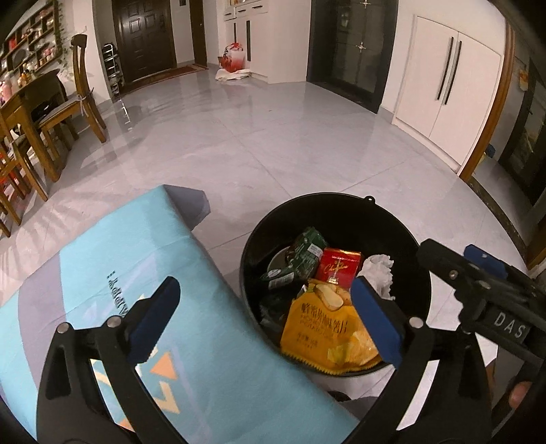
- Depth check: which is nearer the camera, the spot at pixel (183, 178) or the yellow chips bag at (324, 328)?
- the yellow chips bag at (324, 328)
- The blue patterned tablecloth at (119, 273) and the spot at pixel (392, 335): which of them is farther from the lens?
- the blue patterned tablecloth at (119, 273)
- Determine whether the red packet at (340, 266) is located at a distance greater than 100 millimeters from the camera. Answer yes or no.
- yes
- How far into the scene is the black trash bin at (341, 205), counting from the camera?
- 256 millimeters
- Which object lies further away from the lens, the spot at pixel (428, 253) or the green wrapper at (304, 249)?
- the green wrapper at (304, 249)
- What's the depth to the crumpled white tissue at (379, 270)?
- 200 millimeters
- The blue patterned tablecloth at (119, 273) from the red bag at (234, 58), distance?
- 2429 millimeters
